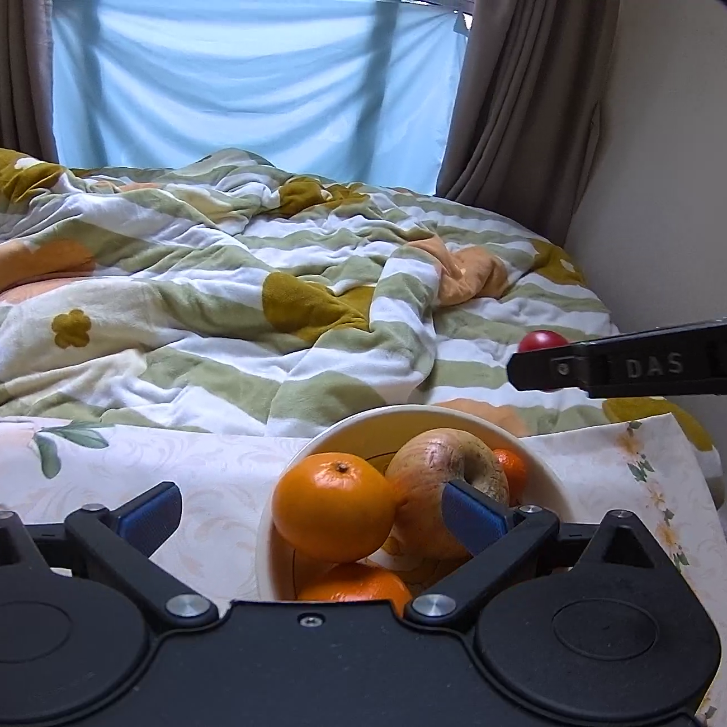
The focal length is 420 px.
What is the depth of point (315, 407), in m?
0.450
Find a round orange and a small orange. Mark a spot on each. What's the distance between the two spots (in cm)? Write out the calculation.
Round orange: at (331, 506), depth ≈ 17.4 cm
Small orange: at (347, 581), depth ≈ 16.7 cm
Offset in the image plane ≈ 3.4 cm
Depth offset = 17.4 - 16.7 = 0.7 cm
Total distance = √(offset in the image plane² + depth offset²) = √(3.4² + 0.7²) = 3.5 cm
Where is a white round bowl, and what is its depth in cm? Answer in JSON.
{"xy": [372, 435], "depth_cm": 25.0}
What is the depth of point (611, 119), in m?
0.744
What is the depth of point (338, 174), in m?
1.220
